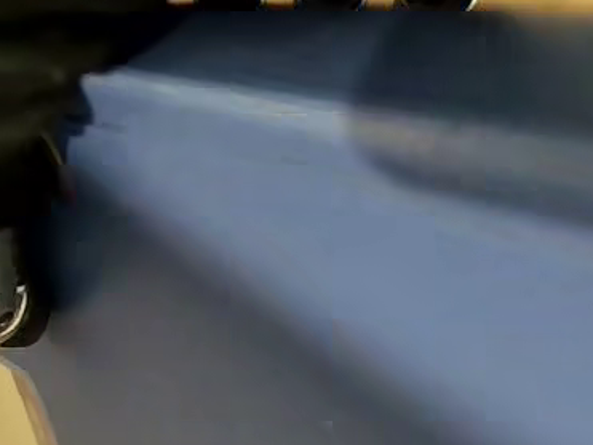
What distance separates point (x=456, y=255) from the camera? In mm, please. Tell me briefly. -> It's about 54 millimetres away.
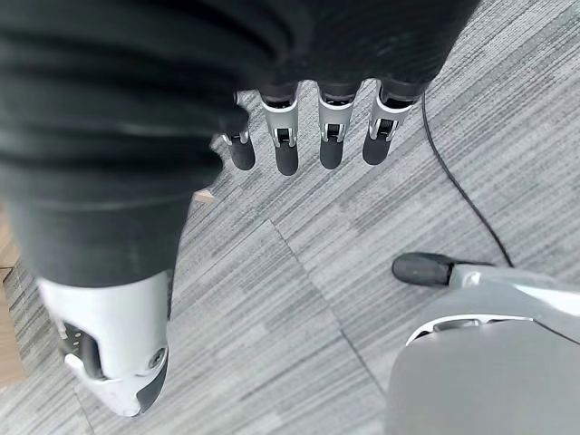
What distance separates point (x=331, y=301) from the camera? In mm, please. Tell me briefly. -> It's about 627 millimetres away.
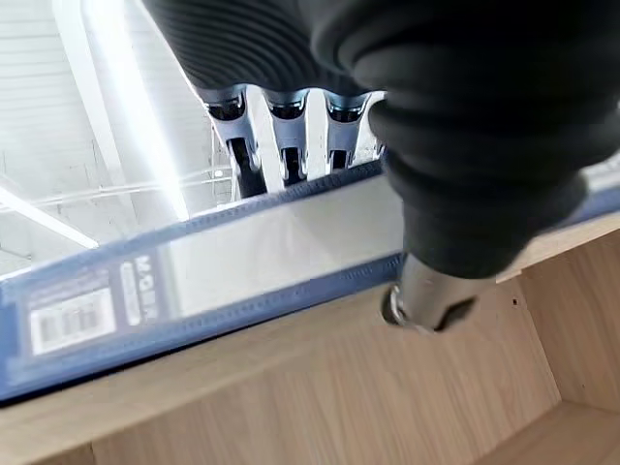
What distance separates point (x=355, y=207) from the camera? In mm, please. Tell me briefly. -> It's about 95 millimetres away.
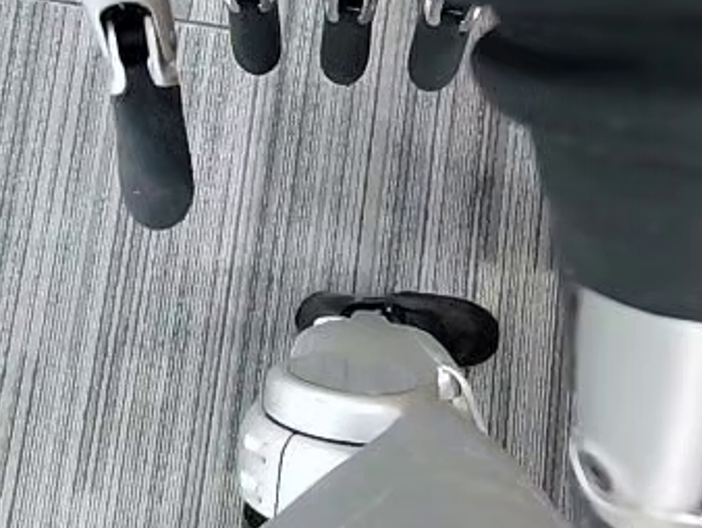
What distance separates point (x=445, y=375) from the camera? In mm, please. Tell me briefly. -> It's about 324 millimetres away.
